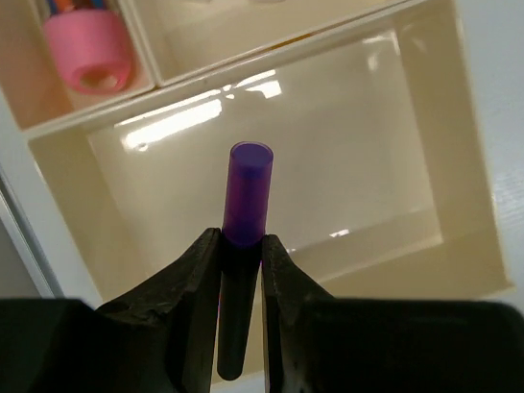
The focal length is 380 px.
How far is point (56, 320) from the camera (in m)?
0.033
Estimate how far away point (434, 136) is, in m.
0.242
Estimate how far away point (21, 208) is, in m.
0.281
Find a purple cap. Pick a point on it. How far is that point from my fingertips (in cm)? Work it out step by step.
Where the fingertips would meet: pixel (240, 240), depth: about 14.9 cm
Purple cap: pixel (247, 190), depth: about 13.2 cm
Forward = object depth - fingertip depth = 13.2 - 14.9 = -1.7 cm
Right of the fingertips: about 0.3 cm
Down from the fingertips: about -1.9 cm
Total distance = sqrt(forward^2 + right^2 + down^2) = sqrt((-1.7)^2 + 0.3^2 + (-1.9)^2) = 2.6 cm
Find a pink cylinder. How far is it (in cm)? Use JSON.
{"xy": [88, 51], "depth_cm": 20.4}
